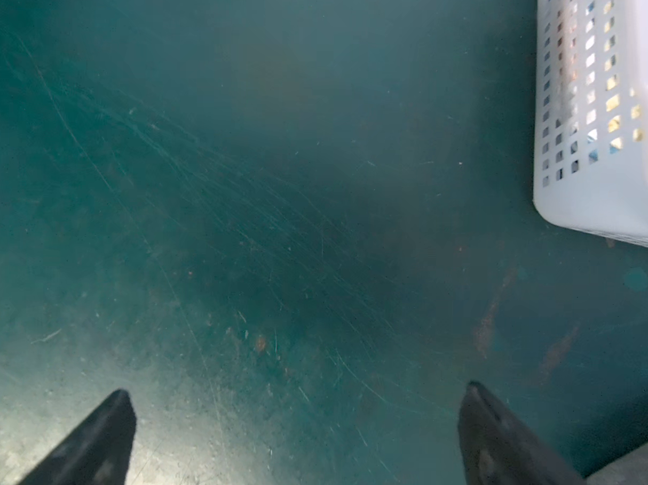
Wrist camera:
Does the white basket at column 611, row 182 lie on the left-hand or right-hand side of the gripper? Answer in a sentence.

To center on the white basket, the arm must translate right.

What is the depth gap between the gripper fingertips and the white basket, along the approach direction only? Round it. Answer in a sentence.

The gripper's remaining advance to be level with the white basket is 10 cm.

Homework: given the wrist camera view, must the robot's hand move up or down to point directly at the white basket? Answer in a sentence.

Judging by the wrist camera, the tool tip reaches alignment with the white basket by moving up.

